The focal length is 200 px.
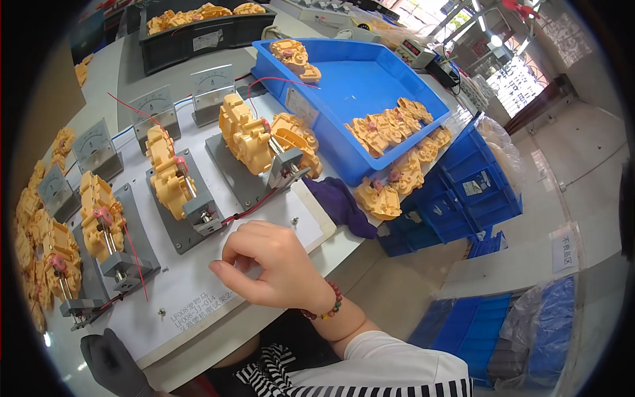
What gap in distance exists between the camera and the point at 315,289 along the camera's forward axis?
0.202 meters

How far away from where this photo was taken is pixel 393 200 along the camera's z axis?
395 millimetres

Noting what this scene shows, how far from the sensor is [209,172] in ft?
0.743

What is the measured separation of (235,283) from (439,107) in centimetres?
84.1

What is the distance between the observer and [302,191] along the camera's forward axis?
0.895ft

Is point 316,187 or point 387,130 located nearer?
point 316,187

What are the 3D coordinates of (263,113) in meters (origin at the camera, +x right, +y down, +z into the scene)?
(-0.132, -0.207, 0.393)

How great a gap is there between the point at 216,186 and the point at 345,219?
0.661 ft

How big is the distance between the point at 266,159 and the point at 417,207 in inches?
35.42

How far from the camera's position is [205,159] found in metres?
0.229

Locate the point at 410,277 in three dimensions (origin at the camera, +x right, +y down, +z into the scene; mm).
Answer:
(617, 500, 1324)

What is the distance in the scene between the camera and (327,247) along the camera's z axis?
33.5 cm

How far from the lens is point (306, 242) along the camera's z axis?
25.0cm

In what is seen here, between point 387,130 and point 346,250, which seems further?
point 387,130

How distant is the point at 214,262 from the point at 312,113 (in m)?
0.312

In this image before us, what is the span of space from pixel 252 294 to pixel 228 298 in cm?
5.5

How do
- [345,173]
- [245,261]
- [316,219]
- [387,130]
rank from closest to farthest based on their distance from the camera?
1. [245,261]
2. [316,219]
3. [345,173]
4. [387,130]

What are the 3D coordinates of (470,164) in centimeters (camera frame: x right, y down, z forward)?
(56.7, -17.2, 63.2)

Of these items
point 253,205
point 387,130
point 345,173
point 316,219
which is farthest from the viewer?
point 387,130

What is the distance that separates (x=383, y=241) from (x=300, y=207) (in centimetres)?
110.9

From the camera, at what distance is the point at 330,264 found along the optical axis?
0.327 metres

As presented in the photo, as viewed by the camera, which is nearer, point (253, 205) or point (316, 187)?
point (253, 205)

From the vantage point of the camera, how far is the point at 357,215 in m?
0.340
